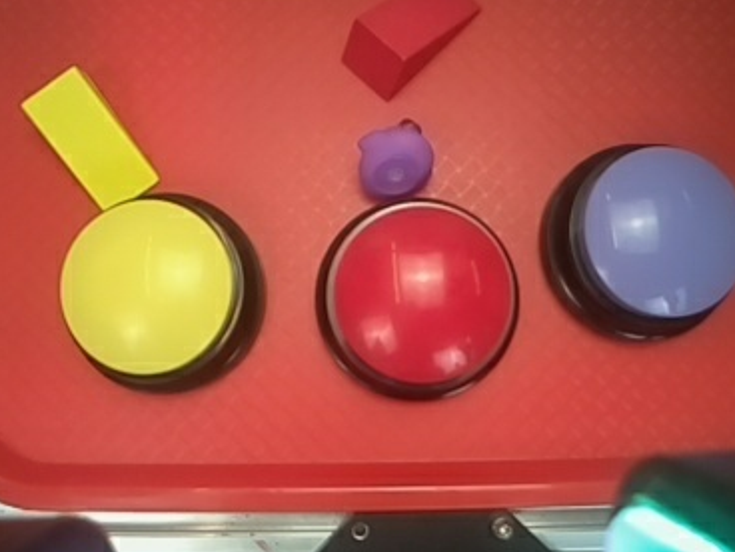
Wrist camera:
How far is the purple button at (652, 239) from me, looking through this camera? I need it in cm. 26.4
Please give distance of the purple button at (652, 239) from the red button at (418, 299). I need it in cm. 9.8
Quick check: how far is the surface at (468, 19) from the surface at (128, 539)? I need it in cm. 27.9
What's the length of the vector from the surface at (172, 435) to the surface at (60, 341)? I need it in cm. 6.6
In the actual world, the surface at (4, 357) is how far from the surface at (52, 143)? I need it in cm. 9.7
